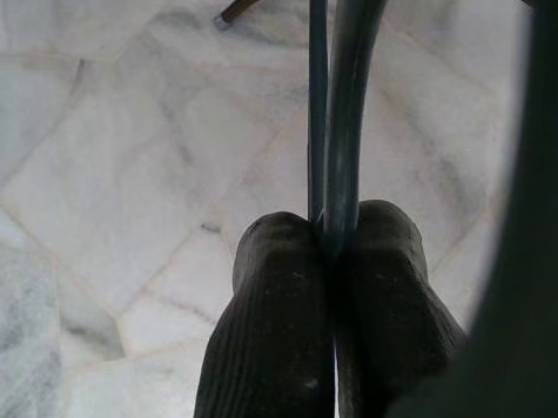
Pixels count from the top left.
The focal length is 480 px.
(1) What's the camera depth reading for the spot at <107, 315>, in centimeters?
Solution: 74.2
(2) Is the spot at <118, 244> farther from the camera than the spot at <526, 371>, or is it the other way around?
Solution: spot at <118, 244>
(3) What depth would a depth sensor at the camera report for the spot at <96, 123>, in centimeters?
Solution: 81.2
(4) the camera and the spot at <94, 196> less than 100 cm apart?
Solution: yes
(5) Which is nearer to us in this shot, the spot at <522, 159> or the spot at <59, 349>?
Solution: spot at <522, 159>
